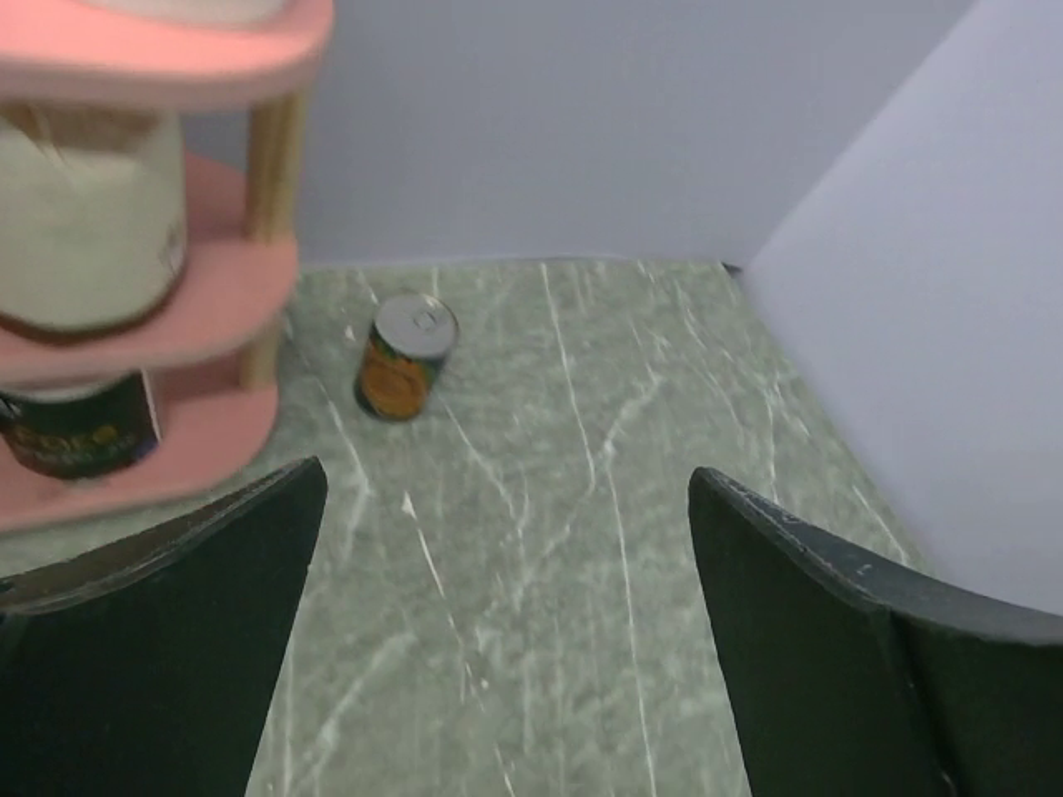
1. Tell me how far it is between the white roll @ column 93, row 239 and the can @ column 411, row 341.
The vector from the white roll @ column 93, row 239 to the can @ column 411, row 341 has a length of 11 inches.
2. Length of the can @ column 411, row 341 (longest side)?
The actual length of the can @ column 411, row 341 is close to 5 inches.
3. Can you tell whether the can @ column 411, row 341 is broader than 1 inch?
yes
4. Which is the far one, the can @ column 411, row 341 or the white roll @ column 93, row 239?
As for the can @ column 411, row 341 and the white roll @ column 93, row 239, the farther away is the can.
